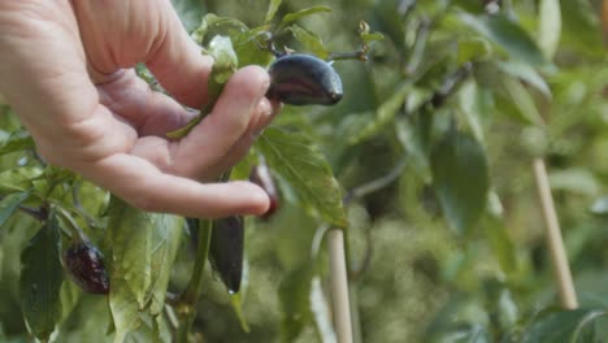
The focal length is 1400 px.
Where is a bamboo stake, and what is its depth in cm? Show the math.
Position in the image: (555, 238)
Opposite edges: (537, 159), (570, 308)
Apparent size = √((570 - 537)² + (308 - 159)²) = 153 px
True size ≈ 10.0 cm
Distance from the camera = focal length · true size / apparent size = 1400 · 10.0 / 153 = 91.5 cm
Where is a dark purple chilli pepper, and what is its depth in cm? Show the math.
Position in the image: (304, 81)
Opposite edges: (268, 72), (341, 87)
Apparent size = √((341 - 268)² + (87 - 72)²) = 75 px
True size ≈ 2.8 cm
Distance from the camera = focal length · true size / apparent size = 1400 · 2.8 / 75 = 52.3 cm
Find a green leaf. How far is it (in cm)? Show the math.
Position in the image: (42, 281)
Opposite edges: (38, 338), (51, 216)
Apparent size = √((51 - 38)² + (338 - 216)²) = 123 px
True size ≈ 5.5 cm
Distance from the camera = focal length · true size / apparent size = 1400 · 5.5 / 123 = 62.6 cm
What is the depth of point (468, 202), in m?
0.880
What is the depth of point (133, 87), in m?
0.562
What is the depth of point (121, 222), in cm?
58.3
